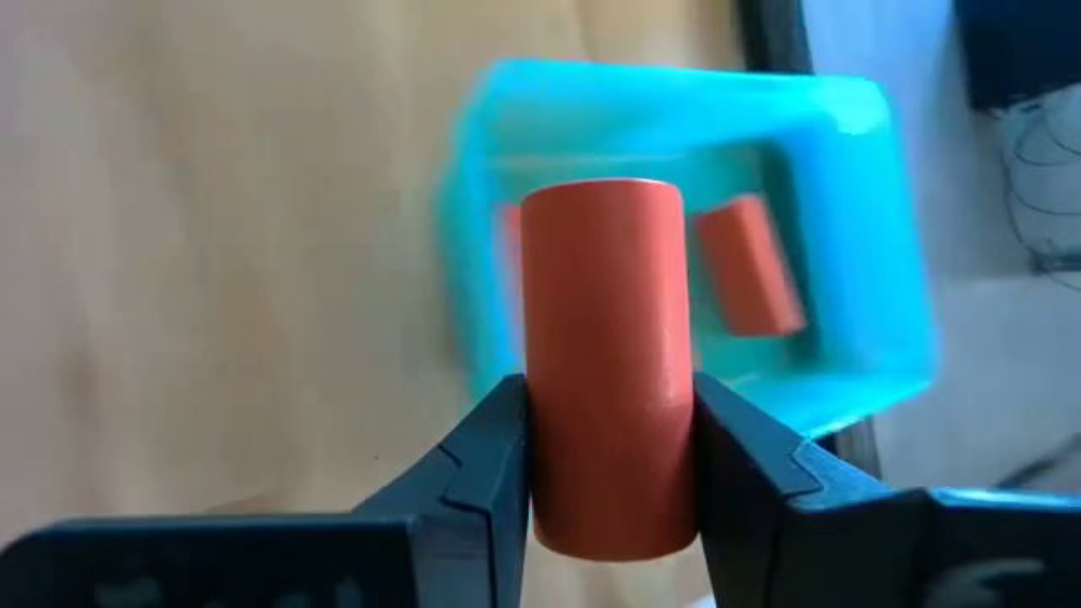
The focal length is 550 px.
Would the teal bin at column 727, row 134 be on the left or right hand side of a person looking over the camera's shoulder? Right.
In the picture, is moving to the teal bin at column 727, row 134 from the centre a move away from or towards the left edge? Away from.
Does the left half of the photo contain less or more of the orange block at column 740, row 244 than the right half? Less.
